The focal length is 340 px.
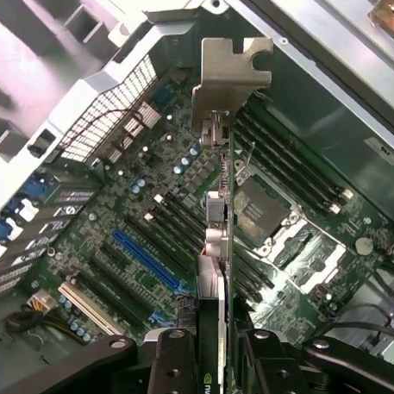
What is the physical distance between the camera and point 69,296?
0.360 m

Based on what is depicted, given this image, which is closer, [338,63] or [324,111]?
[338,63]

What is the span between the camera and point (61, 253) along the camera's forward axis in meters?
0.375

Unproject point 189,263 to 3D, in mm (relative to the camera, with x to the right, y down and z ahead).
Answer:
(-8, 72, 369)

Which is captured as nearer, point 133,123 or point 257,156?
point 133,123

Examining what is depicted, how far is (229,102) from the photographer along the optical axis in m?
0.131

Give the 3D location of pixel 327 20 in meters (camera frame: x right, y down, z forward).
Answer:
(0.149, -0.202, 0.389)

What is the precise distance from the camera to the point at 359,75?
38.5 centimetres

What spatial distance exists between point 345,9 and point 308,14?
1.76 inches

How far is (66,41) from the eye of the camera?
0.388 metres

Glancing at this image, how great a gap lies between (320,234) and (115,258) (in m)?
0.222

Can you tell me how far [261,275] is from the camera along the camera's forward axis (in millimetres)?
366

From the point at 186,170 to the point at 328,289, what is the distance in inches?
7.95

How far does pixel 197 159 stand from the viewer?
0.370m

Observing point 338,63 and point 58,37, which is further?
point 58,37

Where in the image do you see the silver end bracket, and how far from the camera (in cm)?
(227,79), 11.3 cm

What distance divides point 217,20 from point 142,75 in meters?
0.090

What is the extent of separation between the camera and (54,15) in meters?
0.384
